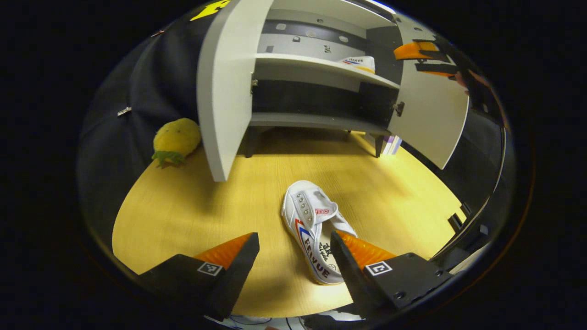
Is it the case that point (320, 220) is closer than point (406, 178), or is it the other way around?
point (320, 220)

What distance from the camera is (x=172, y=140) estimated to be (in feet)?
0.94

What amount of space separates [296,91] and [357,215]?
564 millimetres

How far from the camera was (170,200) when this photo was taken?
0.23 m

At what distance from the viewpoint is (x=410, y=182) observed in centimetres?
38.5

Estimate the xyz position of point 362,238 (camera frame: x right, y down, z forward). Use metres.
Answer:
(0.129, 0.152, 0.218)

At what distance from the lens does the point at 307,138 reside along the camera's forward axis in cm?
55.7

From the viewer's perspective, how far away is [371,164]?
449 mm

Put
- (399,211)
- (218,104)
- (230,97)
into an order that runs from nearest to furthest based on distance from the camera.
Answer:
(218,104) < (230,97) < (399,211)

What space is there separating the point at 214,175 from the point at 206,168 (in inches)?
9.56

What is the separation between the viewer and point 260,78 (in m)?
0.50

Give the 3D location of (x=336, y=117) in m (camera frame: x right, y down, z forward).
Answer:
(0.147, -0.184, 0.452)

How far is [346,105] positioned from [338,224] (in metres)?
0.61

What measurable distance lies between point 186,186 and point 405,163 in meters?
0.77

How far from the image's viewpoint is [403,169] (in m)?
0.45

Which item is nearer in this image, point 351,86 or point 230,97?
point 230,97

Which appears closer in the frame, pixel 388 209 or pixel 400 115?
pixel 388 209

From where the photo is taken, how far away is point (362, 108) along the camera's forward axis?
0.56 metres

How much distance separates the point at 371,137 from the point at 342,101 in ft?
0.74

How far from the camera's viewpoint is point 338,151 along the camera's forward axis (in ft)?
1.64

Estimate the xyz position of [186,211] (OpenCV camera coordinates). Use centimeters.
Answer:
(-21.0, 10.1, 22.0)

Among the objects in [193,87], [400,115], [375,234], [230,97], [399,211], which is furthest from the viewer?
[193,87]

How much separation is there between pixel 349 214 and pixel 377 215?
2.80 inches
